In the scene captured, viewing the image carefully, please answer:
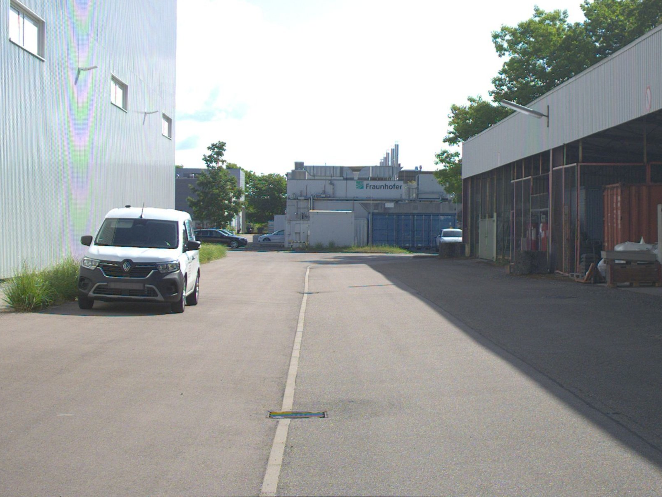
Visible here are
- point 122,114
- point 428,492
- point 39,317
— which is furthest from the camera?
point 122,114

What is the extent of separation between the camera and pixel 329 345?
18911 mm

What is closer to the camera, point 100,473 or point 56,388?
point 100,473

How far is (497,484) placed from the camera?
855 centimetres

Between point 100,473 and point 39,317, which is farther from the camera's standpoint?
point 39,317

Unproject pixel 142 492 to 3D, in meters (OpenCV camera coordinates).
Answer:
(-1.10, 1.42, 8.28)

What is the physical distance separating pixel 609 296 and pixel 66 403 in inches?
751

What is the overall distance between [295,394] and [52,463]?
4778mm

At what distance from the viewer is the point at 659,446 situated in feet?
32.2

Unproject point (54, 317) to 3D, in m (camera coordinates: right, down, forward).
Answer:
(-4.24, 1.06, 21.72)

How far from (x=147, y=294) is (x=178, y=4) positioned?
141ft

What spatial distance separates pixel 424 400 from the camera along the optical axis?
12.7m

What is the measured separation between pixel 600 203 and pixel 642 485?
4191cm

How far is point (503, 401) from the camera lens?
40.8ft

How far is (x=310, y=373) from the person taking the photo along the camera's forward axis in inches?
609

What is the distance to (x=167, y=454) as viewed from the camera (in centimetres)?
975

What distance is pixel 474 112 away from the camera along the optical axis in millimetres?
79984

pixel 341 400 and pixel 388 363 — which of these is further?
pixel 388 363

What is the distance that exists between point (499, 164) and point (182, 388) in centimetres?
4793

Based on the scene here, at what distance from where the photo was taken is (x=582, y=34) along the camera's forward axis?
76018mm

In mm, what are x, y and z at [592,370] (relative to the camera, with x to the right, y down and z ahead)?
(2714, 1262, 14746)

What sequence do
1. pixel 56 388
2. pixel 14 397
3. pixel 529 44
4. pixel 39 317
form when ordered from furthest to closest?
1. pixel 529 44
2. pixel 39 317
3. pixel 56 388
4. pixel 14 397

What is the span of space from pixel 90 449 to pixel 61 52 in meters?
28.5
